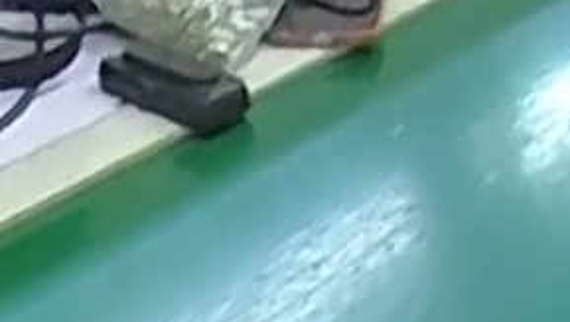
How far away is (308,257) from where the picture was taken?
0.755m

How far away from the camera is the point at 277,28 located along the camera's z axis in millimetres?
1007

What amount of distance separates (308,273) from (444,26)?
491 mm

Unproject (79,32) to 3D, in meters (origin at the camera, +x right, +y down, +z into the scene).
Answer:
(-0.143, -0.089, 0.988)

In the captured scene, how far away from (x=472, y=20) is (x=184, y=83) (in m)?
0.368

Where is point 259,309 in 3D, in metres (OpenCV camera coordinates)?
(-0.013, 0.075, 0.723)

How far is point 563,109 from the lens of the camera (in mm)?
896

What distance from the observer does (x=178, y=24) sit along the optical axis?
0.969 meters

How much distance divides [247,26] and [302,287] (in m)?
0.292

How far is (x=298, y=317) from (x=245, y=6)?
0.330 metres

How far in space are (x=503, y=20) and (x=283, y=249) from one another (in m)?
0.487

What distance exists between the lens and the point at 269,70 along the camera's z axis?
1.013m

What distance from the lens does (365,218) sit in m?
0.790

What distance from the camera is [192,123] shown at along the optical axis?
0.879m

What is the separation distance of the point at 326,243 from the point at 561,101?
0.226 meters

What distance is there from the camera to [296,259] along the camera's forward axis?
75.6 centimetres

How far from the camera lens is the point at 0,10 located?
3.289 feet

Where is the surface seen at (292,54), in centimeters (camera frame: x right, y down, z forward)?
(0.6, -7.5, 100.3)
